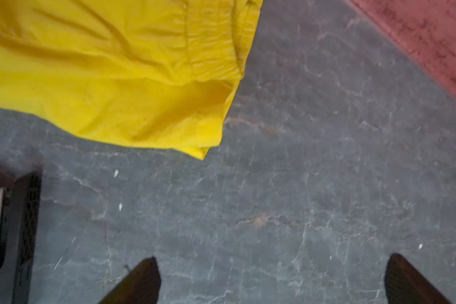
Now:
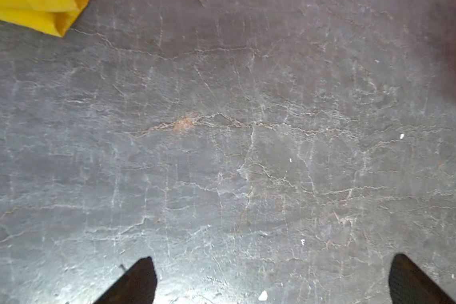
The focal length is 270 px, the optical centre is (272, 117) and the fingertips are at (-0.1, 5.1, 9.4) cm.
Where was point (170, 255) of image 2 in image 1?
out of view
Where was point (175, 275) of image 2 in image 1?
out of view
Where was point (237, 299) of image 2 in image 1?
out of view
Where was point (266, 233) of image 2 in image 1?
out of view
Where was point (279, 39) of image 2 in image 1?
[325, 161]
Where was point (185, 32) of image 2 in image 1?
[266, 156]
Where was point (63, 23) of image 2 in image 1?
[205, 151]
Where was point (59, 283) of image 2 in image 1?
out of view
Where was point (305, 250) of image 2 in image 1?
out of view
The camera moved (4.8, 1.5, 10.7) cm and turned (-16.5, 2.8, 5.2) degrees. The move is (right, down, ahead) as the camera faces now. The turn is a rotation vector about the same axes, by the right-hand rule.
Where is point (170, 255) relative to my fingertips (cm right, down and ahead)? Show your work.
Match in image 1: out of view, so can't triangulate
Depth by eye ≈ 21.6 cm
Right of the camera ≈ -8.2 cm
Down from the camera ≈ 10.3 cm
From the fingertips = (right, down, depth) − fingertips = (-8.2, 10.3, 21.6) − (-0.1, 5.1, 9.4) = (-8.1, 5.2, 12.2) cm
Between the fingers? no
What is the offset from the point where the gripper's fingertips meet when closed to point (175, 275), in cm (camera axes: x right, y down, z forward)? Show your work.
Match in image 1: out of view, so can't triangulate
Depth by eye ≈ 21.8 cm
Right of the camera ≈ -7.8 cm
Down from the camera ≈ 12.0 cm
From the fingertips = (right, down, depth) − fingertips = (-7.8, 12.0, 21.8) − (-0.1, 5.1, 9.4) = (-7.7, 6.9, 12.4) cm
Between the fingers? no
